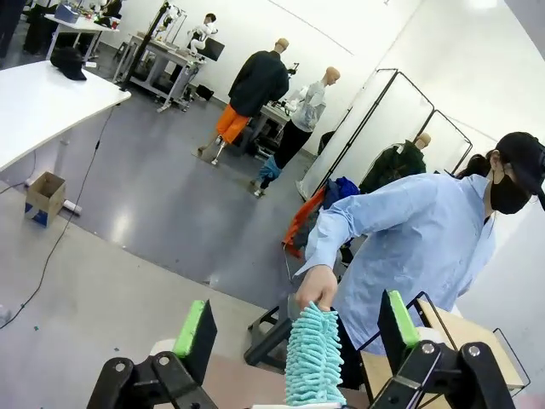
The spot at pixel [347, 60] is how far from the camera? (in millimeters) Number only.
5623
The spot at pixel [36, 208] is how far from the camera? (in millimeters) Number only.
1478
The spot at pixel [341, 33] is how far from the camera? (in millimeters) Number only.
5355
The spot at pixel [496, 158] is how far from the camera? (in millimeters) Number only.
653
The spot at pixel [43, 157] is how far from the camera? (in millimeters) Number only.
2007
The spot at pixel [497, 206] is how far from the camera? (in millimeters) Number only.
680
